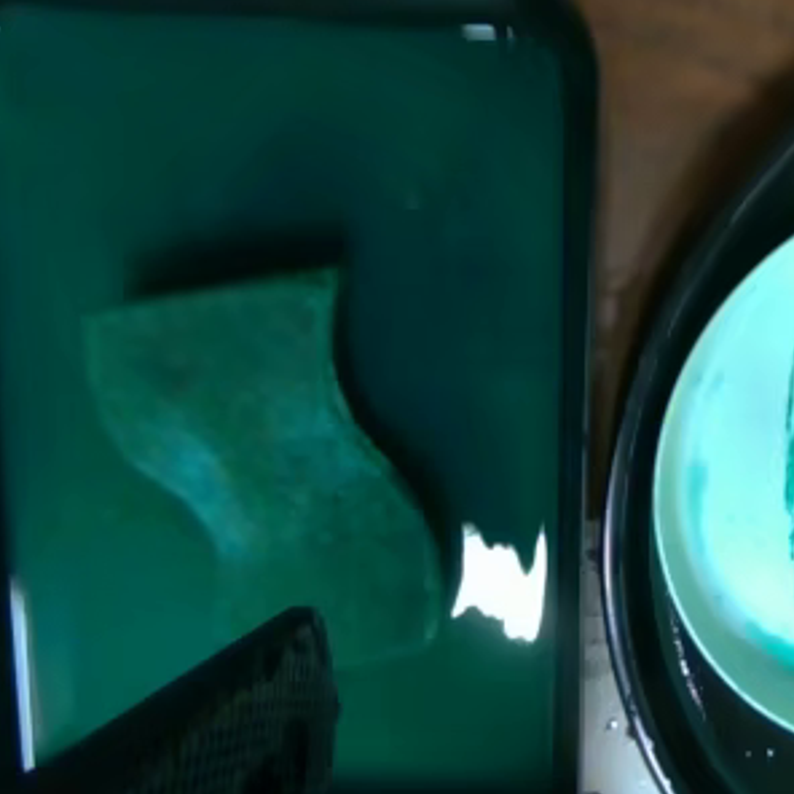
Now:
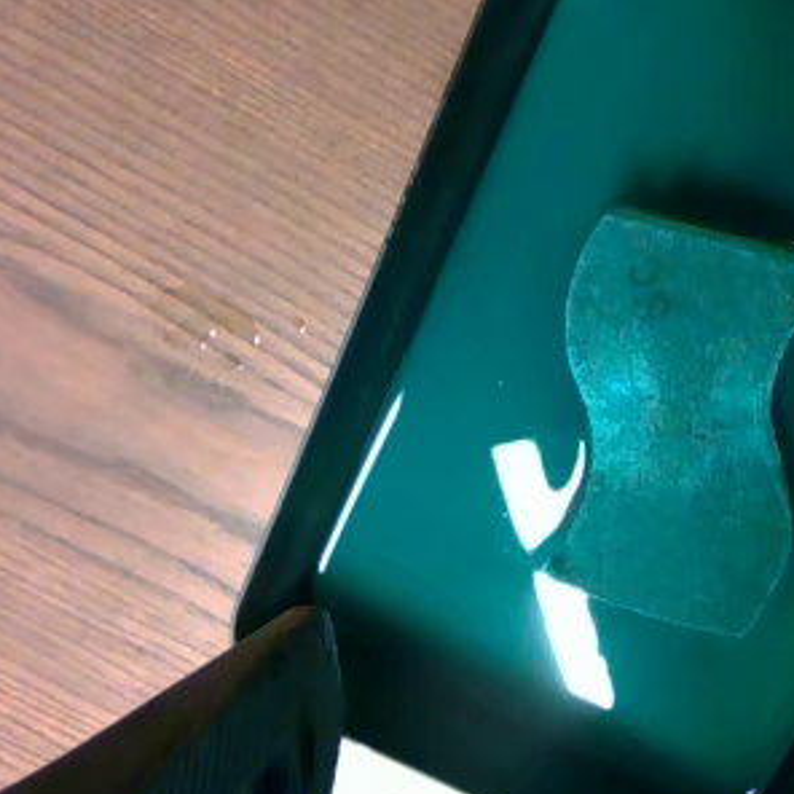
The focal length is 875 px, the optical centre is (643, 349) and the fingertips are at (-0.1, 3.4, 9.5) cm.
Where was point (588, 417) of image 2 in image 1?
[192, 508]
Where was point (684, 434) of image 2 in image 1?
[263, 486]
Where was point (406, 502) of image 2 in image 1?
[81, 665]
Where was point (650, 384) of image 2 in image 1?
[207, 453]
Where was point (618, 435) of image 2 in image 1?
[219, 513]
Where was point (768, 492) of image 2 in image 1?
[386, 501]
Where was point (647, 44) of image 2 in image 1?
[78, 142]
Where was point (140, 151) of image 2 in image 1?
out of view
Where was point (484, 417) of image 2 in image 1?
[113, 551]
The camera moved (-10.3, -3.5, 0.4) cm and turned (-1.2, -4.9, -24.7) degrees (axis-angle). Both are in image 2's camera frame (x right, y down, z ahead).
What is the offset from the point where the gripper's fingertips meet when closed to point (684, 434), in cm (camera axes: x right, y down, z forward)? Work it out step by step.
Match in image 1: (263, 486)
Lens distortion: small
With the camera's turn undone = (263, 486) rotated by (1.2, 4.9, 24.7) degrees = (330, 314)
Disparity in x = 330 − 684 = -354 px
Pixels from centre = 330 − 643 = -313 px
Depth = (focal length × move right − pixels from centre × move ahead) ÷ disparity = (875 × (-10.3) − (-313) × 0.4) ÷ (-354) = (-9012.5 − (-125.2)) ÷ (-354) = -8887.3 ÷ (-354) = 25.1 cm
Right of the camera = (x − centre x) × depth ÷ focal length = (684 − 643) × 25.1 ÷ 875 = 1.2 cm
Down from the camera = (y − centre y) × depth ÷ focal length = (434 − 349) × 25.1 ÷ 875 = 2.4 cm
Offset = (right, down, depth) − fingertips = (1.2, 2.4, 25.1) − (-0.1, 3.4, 9.5) = (1.3, -1.0, 15.6) cm
Is that point where the fingertips would close? no
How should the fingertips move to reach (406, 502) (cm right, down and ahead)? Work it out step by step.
Match in image 1: (81, 665)
Lens distortion: small
With the camera's turn undone = (81, 665) rotated by (1.2, 4.9, 24.7) degrees = (111, 396)
Disparity in x = 111 − 406 = -295 px
Pixels from centre = 111 − 643 = -532 px
Depth = (focal length × move right − pixels from centre × move ahead) ÷ disparity = (875 × (-10.3) − (-532) × 0.4) ÷ (-295) = (-9012.5 − (-212.8)) ÷ (-295) = -8799.7 ÷ (-295) = 29.8 cm
Right of the camera = (x − centre x) × depth ÷ focal length = (406 − 643) × 29.8 ÷ 875 = -8.1 cm
Down from the camera = (y − centre y) × depth ÷ focal length = (502 − 349) × 29.8 ÷ 875 = 5.2 cm
Offset = (right, down, depth) − fingertips = (-8.1, 5.2, 29.8) − (-0.1, 3.4, 9.5) = (-8.0, 1.8, 20.3) cm
Is that point where the fingertips would close? no
